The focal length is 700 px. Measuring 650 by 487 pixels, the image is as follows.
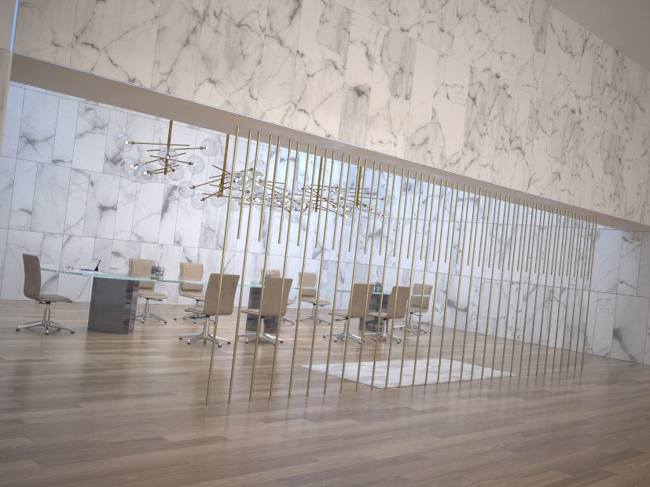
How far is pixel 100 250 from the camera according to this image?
44.4 feet

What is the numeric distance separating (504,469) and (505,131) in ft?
15.5

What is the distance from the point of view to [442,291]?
16.5m

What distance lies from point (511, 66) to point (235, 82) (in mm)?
4275

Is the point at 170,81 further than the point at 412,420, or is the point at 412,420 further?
the point at 412,420

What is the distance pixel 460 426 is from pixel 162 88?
3.89 meters

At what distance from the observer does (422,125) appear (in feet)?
24.5

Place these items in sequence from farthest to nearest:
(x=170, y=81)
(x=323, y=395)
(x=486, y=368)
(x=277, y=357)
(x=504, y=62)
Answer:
(x=486, y=368), (x=277, y=357), (x=504, y=62), (x=323, y=395), (x=170, y=81)

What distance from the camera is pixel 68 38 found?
4.73 m

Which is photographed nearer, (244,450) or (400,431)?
(244,450)

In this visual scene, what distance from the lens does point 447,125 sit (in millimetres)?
7763

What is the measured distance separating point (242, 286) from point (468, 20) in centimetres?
412

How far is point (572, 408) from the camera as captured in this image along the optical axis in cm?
781

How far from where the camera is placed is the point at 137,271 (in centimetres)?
1079

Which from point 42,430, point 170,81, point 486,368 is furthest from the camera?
point 486,368

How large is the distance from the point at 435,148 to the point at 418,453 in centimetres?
357

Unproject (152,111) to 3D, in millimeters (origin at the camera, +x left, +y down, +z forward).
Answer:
(1517, -1160, 6140)

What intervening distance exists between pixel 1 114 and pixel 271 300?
616 cm

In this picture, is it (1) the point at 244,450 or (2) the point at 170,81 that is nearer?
(1) the point at 244,450

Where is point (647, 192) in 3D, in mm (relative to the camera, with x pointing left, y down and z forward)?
(-5461, -859, 11784)

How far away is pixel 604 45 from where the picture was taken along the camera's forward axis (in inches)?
406

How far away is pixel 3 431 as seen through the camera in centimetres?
470

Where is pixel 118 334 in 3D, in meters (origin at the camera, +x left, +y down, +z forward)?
(2.86, 1.26, 9.68)
